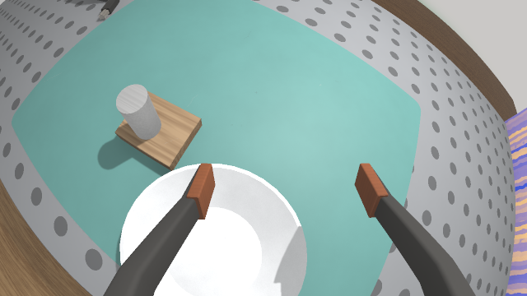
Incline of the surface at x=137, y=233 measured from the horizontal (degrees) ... 39
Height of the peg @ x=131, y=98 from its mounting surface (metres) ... 0.05
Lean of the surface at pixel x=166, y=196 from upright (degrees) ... 51
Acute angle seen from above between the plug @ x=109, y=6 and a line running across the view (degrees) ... 89
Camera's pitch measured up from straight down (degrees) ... 24
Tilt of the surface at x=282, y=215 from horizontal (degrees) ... 39
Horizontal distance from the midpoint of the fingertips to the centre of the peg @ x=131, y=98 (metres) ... 0.12
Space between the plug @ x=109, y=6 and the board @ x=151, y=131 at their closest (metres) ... 0.19
